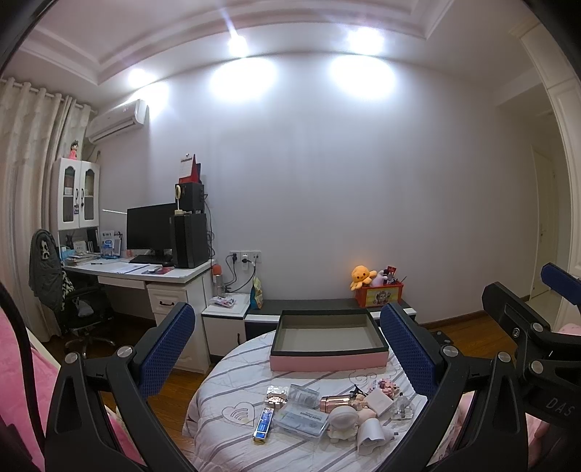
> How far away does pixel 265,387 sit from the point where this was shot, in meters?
0.391
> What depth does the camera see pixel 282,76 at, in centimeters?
152.6
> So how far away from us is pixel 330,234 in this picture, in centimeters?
161.9
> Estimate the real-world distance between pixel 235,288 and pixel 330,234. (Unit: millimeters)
838
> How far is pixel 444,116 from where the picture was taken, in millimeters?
1451
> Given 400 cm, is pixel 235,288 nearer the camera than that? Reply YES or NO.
YES
